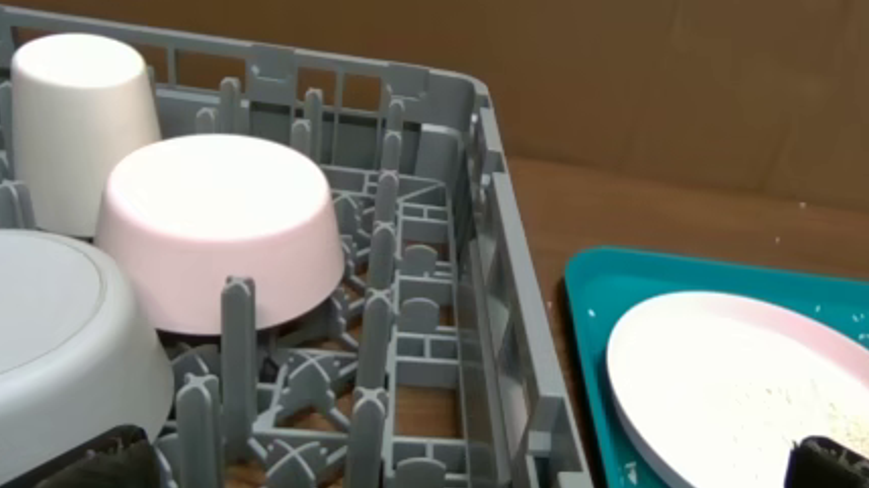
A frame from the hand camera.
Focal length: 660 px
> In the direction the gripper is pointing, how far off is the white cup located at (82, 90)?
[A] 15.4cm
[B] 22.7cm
B
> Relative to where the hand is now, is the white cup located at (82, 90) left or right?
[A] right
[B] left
B
